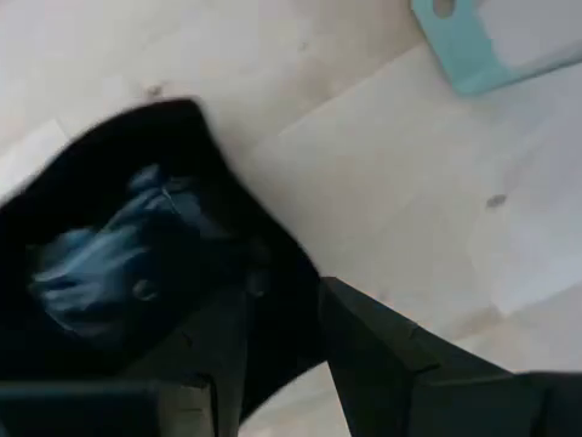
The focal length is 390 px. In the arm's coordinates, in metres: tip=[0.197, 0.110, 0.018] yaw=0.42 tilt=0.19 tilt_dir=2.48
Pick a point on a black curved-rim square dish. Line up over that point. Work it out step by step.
Black curved-rim square dish: at (81, 279)
Where the gripper would land: (278, 270)
Gap right in the image ≈ -0.067 m
Gap up in the image ≈ -0.005 m
Image right, in the arm's axes = (cos(yaw), sin(yaw)) = (cos(0.42), sin(0.42)) = (0.913, 0.408)
Image up, in the arm's axes = (-sin(yaw), cos(yaw)) = (-0.408, 0.913)
Move = gap right × image right + gap up × image up = -0.067 × (0.913, 0.408) + (-0.005) × (-0.408, 0.913) = (-0.059, -0.032) m
Target = tip + move = (0.197, 0.110) + (-0.059, -0.032) = (0.138, 0.078) m
Distance to move = √((-0.059)² + (-0.032)²) = 0.067 m
Already lined up (within 0.02 m)? 0.067 ≥ 0.02, so no
